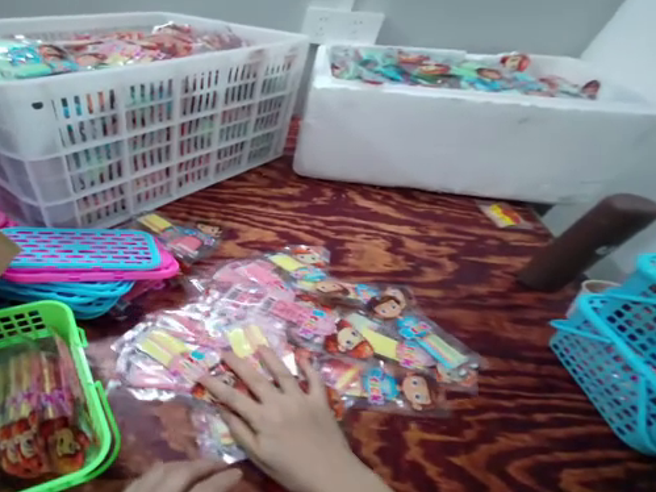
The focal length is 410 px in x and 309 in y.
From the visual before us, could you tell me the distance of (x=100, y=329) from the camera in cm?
44.6

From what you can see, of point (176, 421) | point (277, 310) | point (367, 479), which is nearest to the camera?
point (367, 479)

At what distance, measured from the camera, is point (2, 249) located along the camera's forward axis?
0.304 m

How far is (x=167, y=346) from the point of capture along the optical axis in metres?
0.430

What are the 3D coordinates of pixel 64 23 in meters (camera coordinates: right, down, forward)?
(-0.515, -0.592, 0.697)

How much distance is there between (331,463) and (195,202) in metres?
0.555

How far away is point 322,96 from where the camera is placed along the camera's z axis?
0.713 meters

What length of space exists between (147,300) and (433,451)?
37.6 cm

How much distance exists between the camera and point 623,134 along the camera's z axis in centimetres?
80.1

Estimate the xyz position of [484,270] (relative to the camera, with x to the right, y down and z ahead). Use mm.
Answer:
(230, 51, 738)

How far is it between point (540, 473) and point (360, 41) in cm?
105.5

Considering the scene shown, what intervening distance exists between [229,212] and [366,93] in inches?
13.47

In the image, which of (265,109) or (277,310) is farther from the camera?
(265,109)

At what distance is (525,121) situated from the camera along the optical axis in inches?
30.43

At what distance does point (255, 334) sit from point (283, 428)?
0.135 meters

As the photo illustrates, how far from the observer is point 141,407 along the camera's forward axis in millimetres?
384

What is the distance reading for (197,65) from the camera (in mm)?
542

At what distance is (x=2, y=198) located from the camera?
1.677 ft

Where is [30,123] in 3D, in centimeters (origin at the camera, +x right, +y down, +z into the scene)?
(-32.1, -18.0, 37.7)

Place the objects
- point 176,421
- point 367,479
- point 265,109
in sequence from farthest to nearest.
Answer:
point 265,109 → point 176,421 → point 367,479

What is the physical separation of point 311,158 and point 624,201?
46.5 centimetres
